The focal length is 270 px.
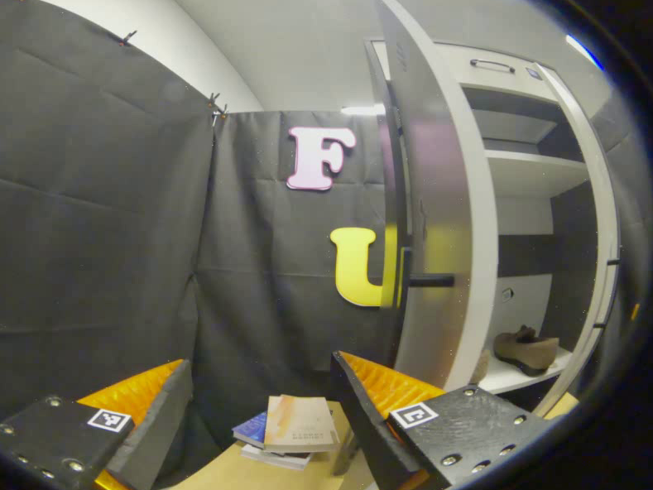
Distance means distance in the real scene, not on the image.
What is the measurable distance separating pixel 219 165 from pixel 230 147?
4.21 inches

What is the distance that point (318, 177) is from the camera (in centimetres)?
107.1

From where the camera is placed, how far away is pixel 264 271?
102.1 cm

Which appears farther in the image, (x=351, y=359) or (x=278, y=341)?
(x=278, y=341)

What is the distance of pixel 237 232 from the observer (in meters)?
1.035

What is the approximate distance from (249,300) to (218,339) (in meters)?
0.257

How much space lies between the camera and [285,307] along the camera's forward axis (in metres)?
1.007

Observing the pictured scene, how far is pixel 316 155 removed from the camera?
1.072 m

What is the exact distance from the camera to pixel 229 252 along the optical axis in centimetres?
102.8

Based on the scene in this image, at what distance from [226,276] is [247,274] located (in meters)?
0.094

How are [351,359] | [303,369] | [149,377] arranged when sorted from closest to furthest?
[149,377] → [351,359] → [303,369]

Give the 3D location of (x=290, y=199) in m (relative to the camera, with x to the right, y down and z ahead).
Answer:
(-0.141, -0.211, 1.050)

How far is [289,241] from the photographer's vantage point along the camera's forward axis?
40.64 inches

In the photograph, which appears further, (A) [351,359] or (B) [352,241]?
(B) [352,241]

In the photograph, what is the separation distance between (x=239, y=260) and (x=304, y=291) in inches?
11.85

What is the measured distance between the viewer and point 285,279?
101.7 cm

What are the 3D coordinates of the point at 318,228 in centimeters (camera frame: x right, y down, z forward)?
(-3.2, -7.5, 103.8)
